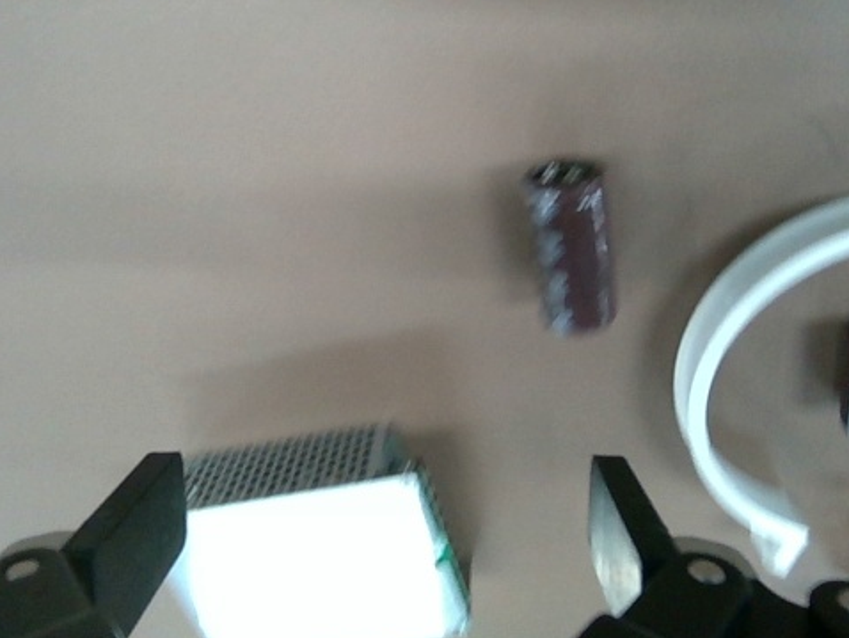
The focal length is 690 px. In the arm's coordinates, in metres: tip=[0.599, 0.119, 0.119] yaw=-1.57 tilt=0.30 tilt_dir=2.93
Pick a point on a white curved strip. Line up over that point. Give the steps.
White curved strip: pixel (841, 230)
Going straight down, the gripper lands at: (424, 265)
Offset right in the picture ≈ 0.156 m
Offset up in the picture ≈ 0.024 m
Picture right, in the arm's axes = (cos(yaw), sin(yaw)) = (cos(-1.57), sin(-1.57)) = (0.001, -1.000)
Picture up, in the arm's axes = (-sin(yaw), cos(yaw)) = (1.000, 0.001)
Move = offset right × picture right + offset up × picture up = 0.156 × (0.001, -1.000) + 0.024 × (1.000, 0.001) = (0.024, -0.156) m
New position = tip + move = (0.599, 0.119) + (0.024, -0.156) = (0.623, -0.037) m
Length of the move = √(0.024² + (-0.156)²) = 0.158 m
Lined up already (within 0.02 m)? 0.158 ≥ 0.02, so no
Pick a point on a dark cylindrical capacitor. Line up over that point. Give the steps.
Dark cylindrical capacitor: pixel (563, 191)
Going straight down, the gripper lands at: (424, 265)
Offset right in the picture ≈ 0.053 m
Offset up in the picture ≈ 0.040 m
Picture right, in the arm's axes = (cos(yaw), sin(yaw)) = (cos(-1.57), sin(-1.57)) = (0.001, -1.000)
Picture up, in the arm's axes = (-sin(yaw), cos(yaw)) = (1.000, 0.001)
Move = offset right × picture right + offset up × picture up = 0.053 × (0.001, -1.000) + 0.040 × (1.000, 0.001) = (0.040, -0.053) m
New position = tip + move = (0.599, 0.119) + (0.040, -0.053) = (0.639, 0.066) m
Length of the move = √(0.040² + (-0.053)²) = 0.066 m
Lined up already (within 0.02 m)? 0.066 ≥ 0.02, so no
